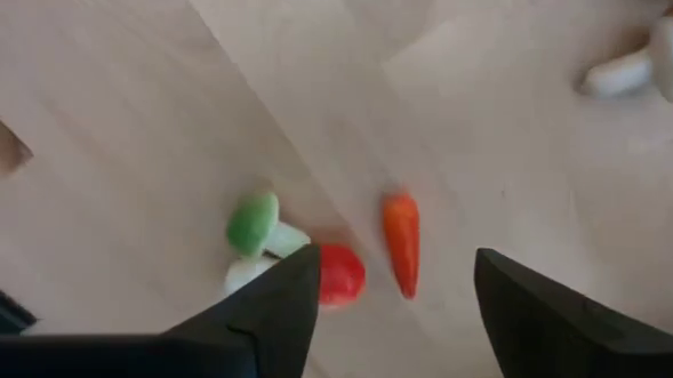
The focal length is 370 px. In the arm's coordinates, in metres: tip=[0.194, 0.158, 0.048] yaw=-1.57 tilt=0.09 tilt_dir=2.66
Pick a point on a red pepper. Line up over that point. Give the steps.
Red pepper: pixel (341, 267)
Going straight down, the gripper lands at: (396, 184)
Error right in the picture ≈ -0.023 m
Error up in the picture ≈ -0.031 m
Picture right, in the arm's axes = (cos(yaw), sin(yaw)) = (cos(-1.57), sin(-1.57)) = (0.001, -1.000)
Picture up, in the arm's axes = (-sin(yaw), cos(yaw)) = (1.000, 0.001)
Move = error right · picture right + error up · picture up = -0.023 · (0.001, -1.000) + (-0.031) · (1.000, 0.001) = (-0.031, 0.023) m
Goal = tip + move = (0.194, 0.158) + (-0.031, 0.023) = (0.163, 0.181) m
Distance to move = √((-0.031)² + 0.023²) = 0.039 m
Lined up already (within 0.02 m)? 0.039 ≥ 0.02, so no
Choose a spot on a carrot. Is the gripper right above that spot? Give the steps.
Carrot: pixel (400, 204)
Going straight down, the gripper lands at: (396, 184)
Error right in the picture ≈ 0.002 m
Error up in the picture ≈ -0.007 m
Picture right, in the arm's axes = (cos(yaw), sin(yaw)) = (cos(-1.57), sin(-1.57)) = (0.001, -1.000)
Picture up, in the arm's axes = (-sin(yaw), cos(yaw)) = (1.000, 0.001)
Move = error right · picture right + error up · picture up = 0.002 · (0.001, -1.000) + (-0.007) · (1.000, 0.001) = (-0.007, -0.002) m
Goal = tip + move = (0.194, 0.158) + (-0.007, -0.002) = (0.187, 0.156) m
Distance to move = √((-0.007)² + (-0.002)²) = 0.007 m
Lined up (within 0.02 m)? 0.007 < 0.02, so yes
